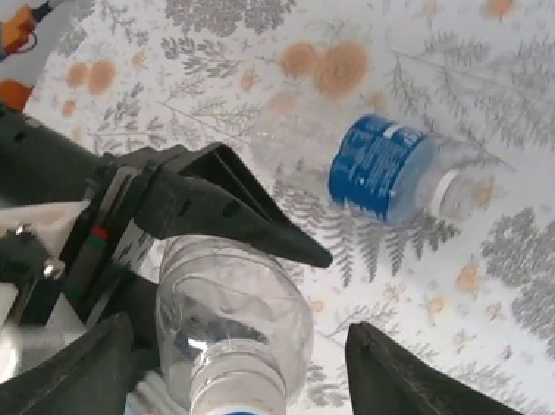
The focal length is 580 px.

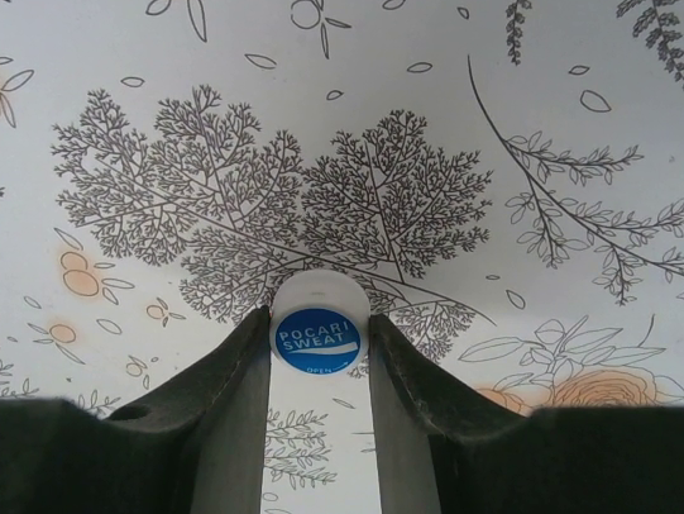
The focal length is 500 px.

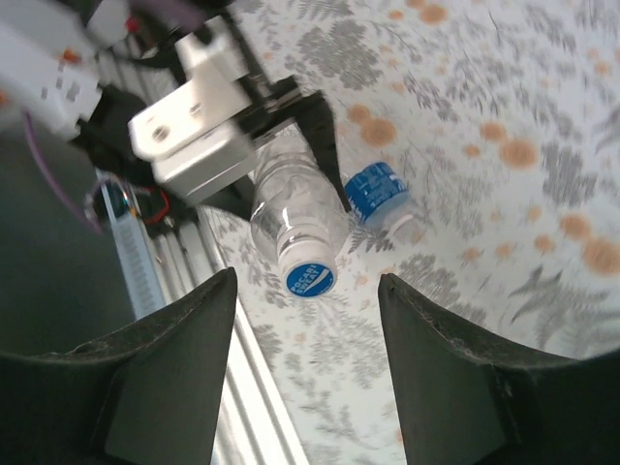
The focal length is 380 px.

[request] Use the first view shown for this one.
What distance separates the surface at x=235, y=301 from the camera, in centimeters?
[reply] 21
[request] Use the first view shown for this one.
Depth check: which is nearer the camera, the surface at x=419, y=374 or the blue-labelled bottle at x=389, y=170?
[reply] surface at x=419, y=374
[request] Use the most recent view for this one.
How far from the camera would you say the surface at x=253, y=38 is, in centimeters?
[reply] 62
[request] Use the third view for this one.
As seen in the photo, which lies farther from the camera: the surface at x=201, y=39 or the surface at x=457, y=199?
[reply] surface at x=457, y=199
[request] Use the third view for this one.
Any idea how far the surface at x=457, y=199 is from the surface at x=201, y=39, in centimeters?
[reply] 38
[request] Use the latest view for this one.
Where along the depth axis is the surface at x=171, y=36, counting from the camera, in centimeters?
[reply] 22
